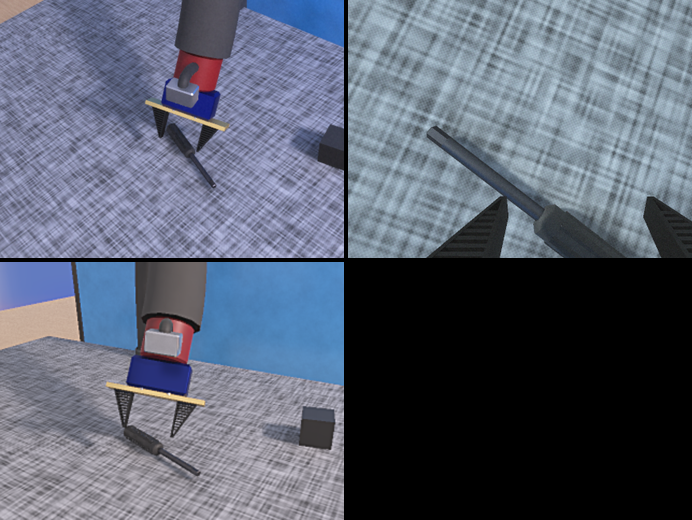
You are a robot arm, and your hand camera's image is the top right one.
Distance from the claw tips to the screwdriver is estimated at 2.3 cm.
